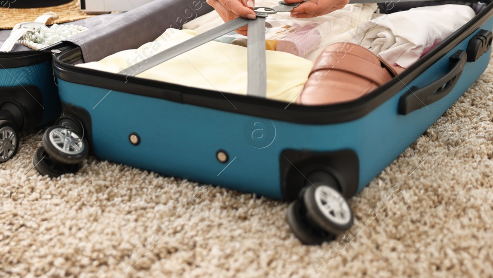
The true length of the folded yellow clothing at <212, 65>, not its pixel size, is 36 cm.
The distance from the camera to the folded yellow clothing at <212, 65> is 169 cm.
